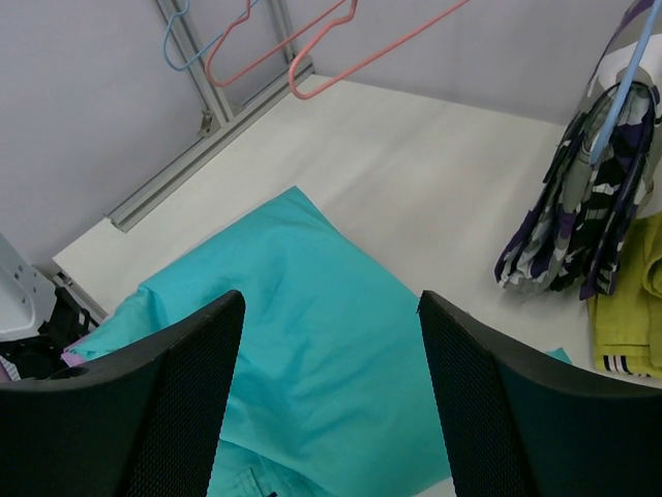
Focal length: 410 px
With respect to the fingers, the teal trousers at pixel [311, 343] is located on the left.
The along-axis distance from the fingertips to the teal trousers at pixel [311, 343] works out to 3.5 inches.
